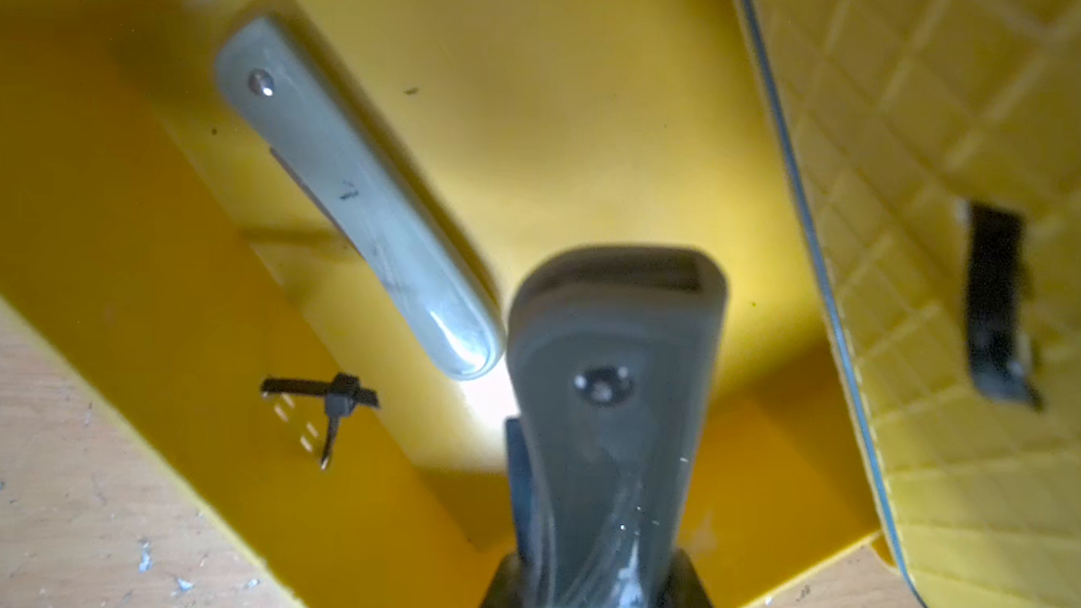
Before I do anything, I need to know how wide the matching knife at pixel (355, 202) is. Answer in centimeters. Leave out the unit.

2.1

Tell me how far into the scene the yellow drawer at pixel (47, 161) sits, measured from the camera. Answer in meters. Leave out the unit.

0.096

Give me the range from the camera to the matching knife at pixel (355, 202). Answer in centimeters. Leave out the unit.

14.2

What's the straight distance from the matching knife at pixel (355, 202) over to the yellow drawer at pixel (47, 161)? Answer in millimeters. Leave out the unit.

59

